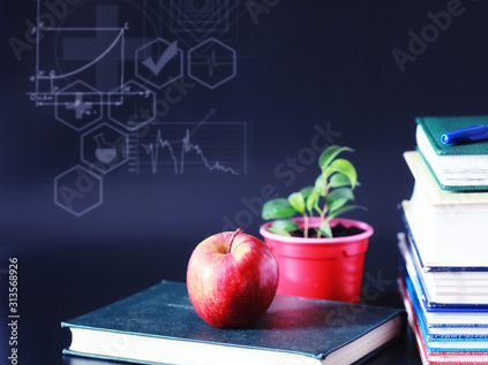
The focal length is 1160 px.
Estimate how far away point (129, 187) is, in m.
1.550
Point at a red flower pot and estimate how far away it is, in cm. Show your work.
Location: (320, 261)
Endpoints: (277, 259), (362, 265)
Apparent span = √((362 - 277)² + (265 - 259)²) = 85 px
Physical span ≈ 8.9 cm
Depth = focal length · physical span / apparent span = 1160 · 8.9 / 85 = 121.5 cm
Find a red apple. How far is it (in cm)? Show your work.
Location: (232, 279)
Endpoints: (223, 327), (241, 229)
Apparent span = √((241 - 223)² + (327 - 229)²) = 100 px
Physical span ≈ 9.4 cm
Depth = focal length · physical span / apparent span = 1160 · 9.4 / 100 = 109.0 cm
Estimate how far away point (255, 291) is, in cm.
109.1
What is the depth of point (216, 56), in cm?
154.3
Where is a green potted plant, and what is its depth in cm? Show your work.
Location: (320, 234)
Endpoints: (314, 297), (329, 146)
Apparent span = √((329 - 314)² + (297 - 146)²) = 152 px
Physical span ≈ 16.0 cm
Depth = focal length · physical span / apparent span = 1160 · 16.0 / 152 = 122.1 cm
